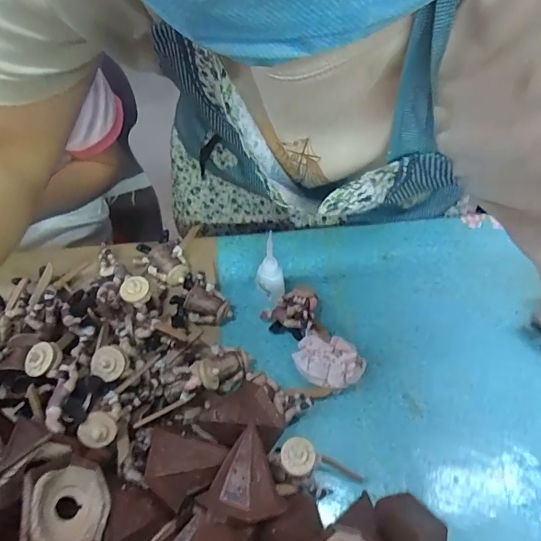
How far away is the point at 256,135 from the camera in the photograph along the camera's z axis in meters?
0.30

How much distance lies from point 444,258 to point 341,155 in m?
0.29

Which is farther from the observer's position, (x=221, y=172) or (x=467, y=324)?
(x=221, y=172)

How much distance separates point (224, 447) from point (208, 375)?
6.0cm

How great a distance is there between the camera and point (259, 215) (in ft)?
2.04

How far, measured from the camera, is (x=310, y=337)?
0.42 meters

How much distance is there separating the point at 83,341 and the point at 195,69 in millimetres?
254

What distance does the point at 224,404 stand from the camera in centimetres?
36.0

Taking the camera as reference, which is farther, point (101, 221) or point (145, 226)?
point (145, 226)

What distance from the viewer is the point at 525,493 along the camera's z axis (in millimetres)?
372

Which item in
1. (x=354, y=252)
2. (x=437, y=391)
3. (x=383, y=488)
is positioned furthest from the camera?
(x=354, y=252)

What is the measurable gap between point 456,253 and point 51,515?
1.520ft

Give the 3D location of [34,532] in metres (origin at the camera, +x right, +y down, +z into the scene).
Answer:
(-0.142, 0.158, 0.264)

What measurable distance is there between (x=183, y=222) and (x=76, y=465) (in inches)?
15.97

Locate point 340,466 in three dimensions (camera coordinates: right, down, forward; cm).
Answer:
(6.2, 17.3, 38.7)

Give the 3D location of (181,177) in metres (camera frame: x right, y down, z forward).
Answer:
(-0.124, -0.129, 0.606)

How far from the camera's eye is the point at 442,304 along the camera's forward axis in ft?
1.58

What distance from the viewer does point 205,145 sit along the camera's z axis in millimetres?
535

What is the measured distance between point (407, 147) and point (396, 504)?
28.9cm

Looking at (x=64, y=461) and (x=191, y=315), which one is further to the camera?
(x=191, y=315)

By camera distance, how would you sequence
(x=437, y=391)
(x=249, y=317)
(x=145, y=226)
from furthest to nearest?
(x=145, y=226), (x=249, y=317), (x=437, y=391)

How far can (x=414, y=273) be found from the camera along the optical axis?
50.2cm

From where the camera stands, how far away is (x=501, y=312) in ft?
1.56
